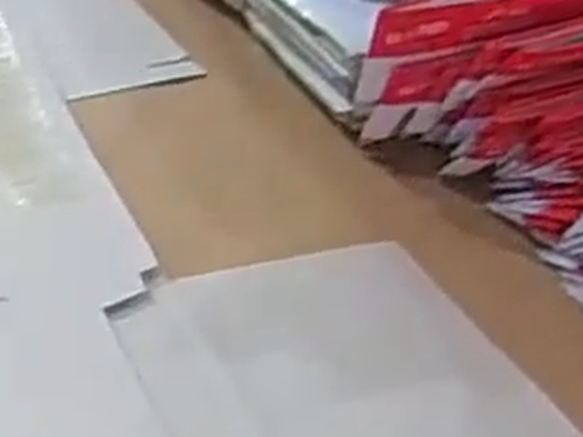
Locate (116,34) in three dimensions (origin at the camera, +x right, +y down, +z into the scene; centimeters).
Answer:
(-17.1, -18.1, 113.9)

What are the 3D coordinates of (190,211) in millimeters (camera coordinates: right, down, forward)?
(-78, -6, 905)

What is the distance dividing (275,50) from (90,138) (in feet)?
0.725

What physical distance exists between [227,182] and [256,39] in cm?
26.7

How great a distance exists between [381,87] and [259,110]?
0.168 meters

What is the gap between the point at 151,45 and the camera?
1129 mm

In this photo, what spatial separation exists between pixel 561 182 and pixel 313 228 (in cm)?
18.3

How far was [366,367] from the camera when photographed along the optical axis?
0.755 meters

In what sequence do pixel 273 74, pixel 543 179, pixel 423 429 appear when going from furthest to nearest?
pixel 273 74 > pixel 543 179 > pixel 423 429

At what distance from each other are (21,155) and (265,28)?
297 millimetres

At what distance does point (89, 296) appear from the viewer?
802 millimetres

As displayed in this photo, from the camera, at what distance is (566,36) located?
92.1 cm

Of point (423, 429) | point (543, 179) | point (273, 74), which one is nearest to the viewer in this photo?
point (423, 429)

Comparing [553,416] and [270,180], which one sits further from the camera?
[270,180]

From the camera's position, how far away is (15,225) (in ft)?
2.817

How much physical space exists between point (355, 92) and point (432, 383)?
11.61 inches

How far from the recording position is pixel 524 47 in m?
0.912

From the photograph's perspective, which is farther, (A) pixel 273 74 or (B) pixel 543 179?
(A) pixel 273 74

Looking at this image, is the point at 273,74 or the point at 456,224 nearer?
the point at 456,224

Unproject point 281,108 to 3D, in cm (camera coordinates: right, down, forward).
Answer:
(-0.9, -10.1, 108.0)

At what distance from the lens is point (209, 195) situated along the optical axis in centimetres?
92.7

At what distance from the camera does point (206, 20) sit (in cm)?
121.5

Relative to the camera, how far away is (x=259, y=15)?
1.131 m
